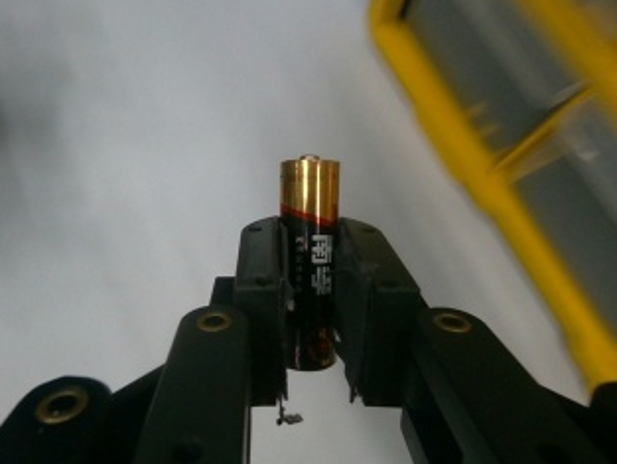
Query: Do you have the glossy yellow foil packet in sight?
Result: no
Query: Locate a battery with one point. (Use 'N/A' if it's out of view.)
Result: (308, 253)
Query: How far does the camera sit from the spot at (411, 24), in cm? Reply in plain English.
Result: It's roughly 28.0 cm from the lens.
